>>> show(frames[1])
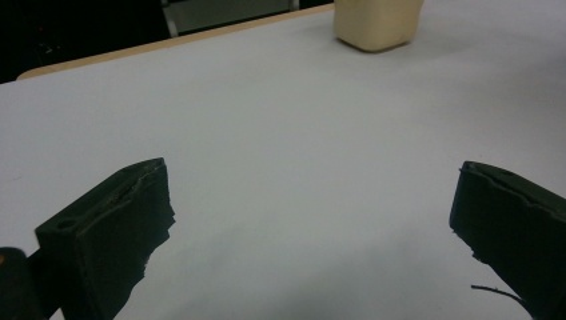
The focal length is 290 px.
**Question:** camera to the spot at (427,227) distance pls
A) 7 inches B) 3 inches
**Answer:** A

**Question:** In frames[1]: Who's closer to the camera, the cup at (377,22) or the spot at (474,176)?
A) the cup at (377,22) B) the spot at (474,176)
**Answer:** B

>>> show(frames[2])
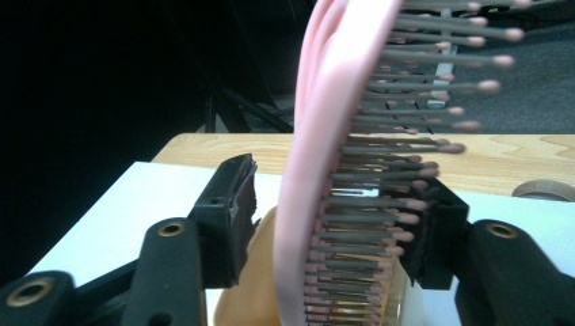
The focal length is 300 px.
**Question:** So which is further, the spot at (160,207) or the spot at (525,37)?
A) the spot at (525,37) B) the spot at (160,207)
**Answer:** A

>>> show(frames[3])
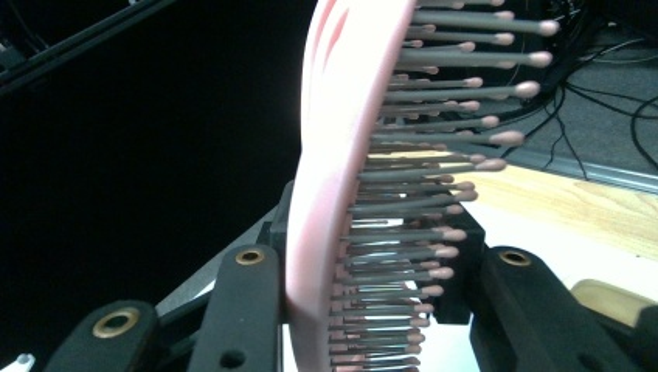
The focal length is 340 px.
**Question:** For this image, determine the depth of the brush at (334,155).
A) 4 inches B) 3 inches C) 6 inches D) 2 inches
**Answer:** D

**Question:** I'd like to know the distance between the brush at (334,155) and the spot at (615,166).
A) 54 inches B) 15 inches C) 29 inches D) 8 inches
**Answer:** A

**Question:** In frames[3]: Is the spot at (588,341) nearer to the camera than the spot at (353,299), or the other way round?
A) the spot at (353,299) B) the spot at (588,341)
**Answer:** B

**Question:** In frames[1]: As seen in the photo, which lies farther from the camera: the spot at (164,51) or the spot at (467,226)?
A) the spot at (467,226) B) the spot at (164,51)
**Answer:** B

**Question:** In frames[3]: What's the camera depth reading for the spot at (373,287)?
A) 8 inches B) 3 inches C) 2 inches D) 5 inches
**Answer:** B

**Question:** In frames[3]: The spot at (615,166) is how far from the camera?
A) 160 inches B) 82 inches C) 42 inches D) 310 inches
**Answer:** C

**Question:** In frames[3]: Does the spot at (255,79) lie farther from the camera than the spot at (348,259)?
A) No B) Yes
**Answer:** B

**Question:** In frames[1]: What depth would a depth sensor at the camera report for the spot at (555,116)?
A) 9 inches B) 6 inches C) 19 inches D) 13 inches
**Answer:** A

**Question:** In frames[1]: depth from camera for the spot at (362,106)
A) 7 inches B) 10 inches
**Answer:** B

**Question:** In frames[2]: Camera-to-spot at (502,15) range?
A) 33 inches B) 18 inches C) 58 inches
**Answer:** C

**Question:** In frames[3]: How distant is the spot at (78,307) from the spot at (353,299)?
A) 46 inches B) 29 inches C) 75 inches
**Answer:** A

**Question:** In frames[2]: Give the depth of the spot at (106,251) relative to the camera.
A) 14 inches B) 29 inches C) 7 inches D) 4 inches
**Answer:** A

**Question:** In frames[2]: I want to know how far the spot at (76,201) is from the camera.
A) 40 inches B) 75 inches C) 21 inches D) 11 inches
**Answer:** A

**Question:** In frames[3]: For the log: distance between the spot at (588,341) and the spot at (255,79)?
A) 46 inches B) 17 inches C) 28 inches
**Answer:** A

